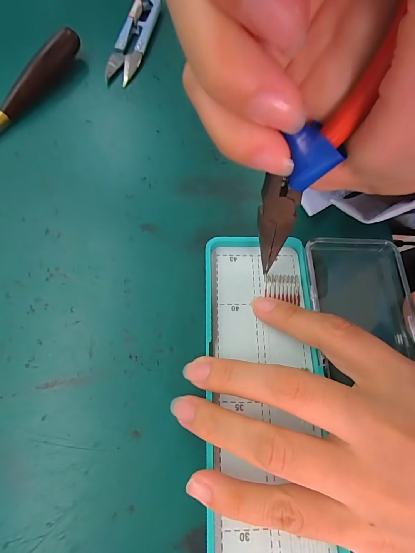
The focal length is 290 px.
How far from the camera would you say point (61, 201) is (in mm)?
192

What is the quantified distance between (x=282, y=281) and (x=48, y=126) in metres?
0.187

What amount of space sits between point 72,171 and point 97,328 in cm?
10.8

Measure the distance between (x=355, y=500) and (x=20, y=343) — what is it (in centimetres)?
15.9

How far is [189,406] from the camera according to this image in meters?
0.125

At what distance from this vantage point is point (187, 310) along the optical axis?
15.9cm

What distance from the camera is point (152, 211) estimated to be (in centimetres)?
18.8

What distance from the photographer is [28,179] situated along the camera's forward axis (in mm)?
202

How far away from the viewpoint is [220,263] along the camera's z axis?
0.166m

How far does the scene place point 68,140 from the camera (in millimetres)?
214

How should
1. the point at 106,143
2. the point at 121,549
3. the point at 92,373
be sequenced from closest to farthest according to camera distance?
the point at 92,373 < the point at 106,143 < the point at 121,549

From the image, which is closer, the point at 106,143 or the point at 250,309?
the point at 250,309

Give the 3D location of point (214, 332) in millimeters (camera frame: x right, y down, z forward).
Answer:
(4, 30, 147)

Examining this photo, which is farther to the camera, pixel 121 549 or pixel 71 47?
pixel 121 549

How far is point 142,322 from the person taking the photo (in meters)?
0.156

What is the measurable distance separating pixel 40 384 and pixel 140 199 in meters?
0.116

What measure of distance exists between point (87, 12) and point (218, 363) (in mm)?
431

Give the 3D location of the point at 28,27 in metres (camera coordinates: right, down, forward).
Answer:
(-0.195, -0.272, 0.383)

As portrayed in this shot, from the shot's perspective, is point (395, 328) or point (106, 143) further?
point (106, 143)

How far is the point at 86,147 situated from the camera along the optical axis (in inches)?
8.38

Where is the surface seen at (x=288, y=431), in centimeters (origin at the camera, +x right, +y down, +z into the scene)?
(2.9, 5.7, 9.8)

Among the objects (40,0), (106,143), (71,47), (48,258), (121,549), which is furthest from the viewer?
(121,549)

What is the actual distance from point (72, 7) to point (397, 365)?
1.539ft
